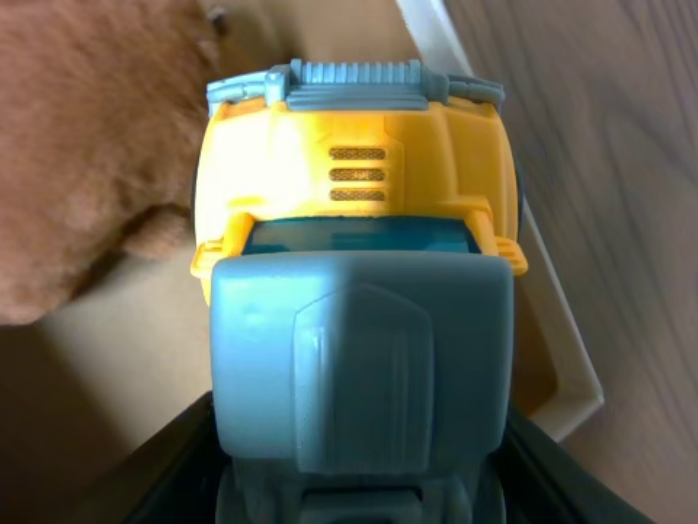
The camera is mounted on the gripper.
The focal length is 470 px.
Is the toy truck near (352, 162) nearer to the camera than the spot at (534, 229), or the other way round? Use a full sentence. Out of the spot at (534, 229) and the toy truck near (352, 162), closest to the camera is the toy truck near (352, 162).
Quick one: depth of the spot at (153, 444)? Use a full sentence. The estimated depth of the spot at (153, 444) from the camera is 7.6 cm.
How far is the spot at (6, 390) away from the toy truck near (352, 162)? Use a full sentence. A string stretched from the spot at (6, 390) to the toy truck near (352, 162) would measure 16.9 cm.
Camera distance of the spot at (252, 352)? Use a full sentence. The spot at (252, 352) sits 6.2 cm from the camera.
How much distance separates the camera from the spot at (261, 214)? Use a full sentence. Measured from the camera, the spot at (261, 214) is 7.8 cm away.
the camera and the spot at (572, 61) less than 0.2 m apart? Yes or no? no
